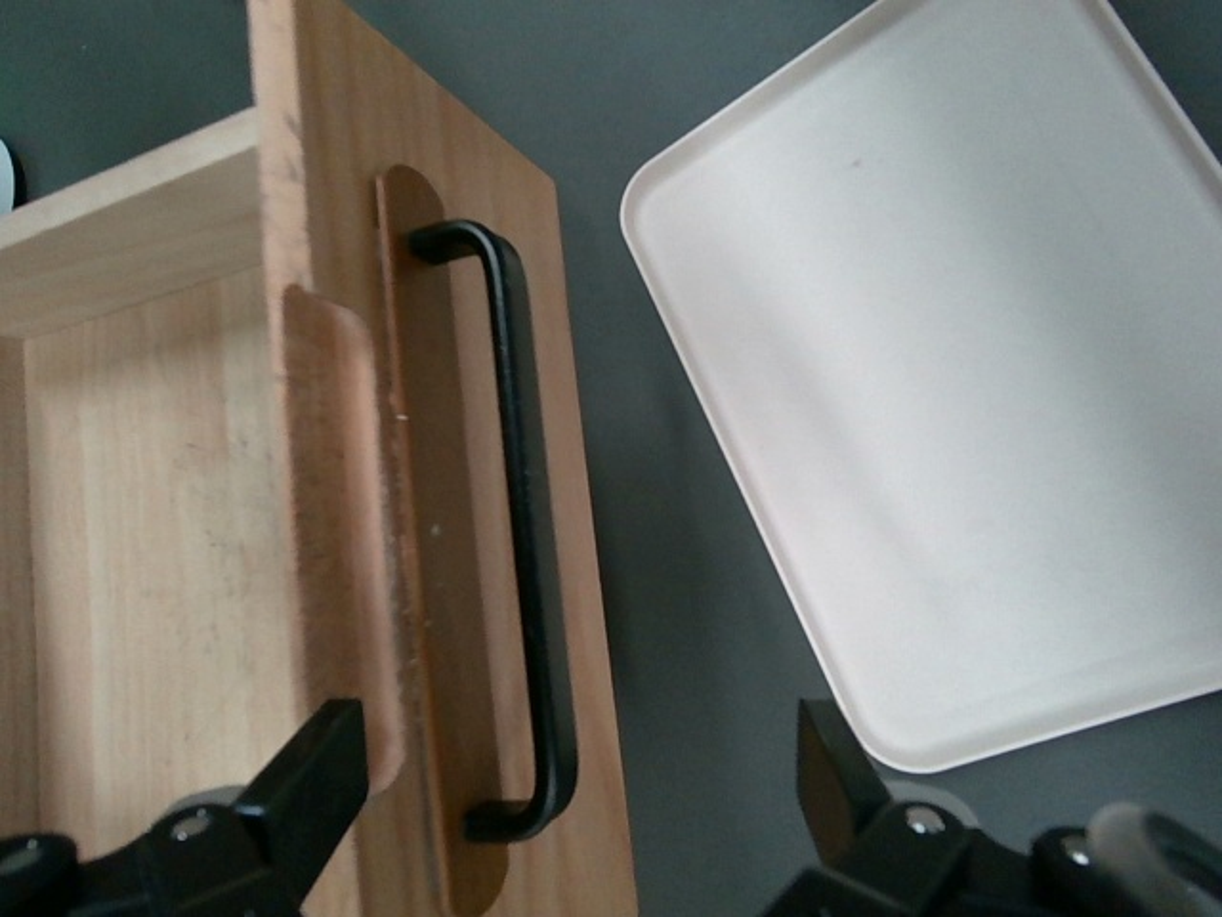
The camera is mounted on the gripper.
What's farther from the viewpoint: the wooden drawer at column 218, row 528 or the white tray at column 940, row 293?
The white tray.
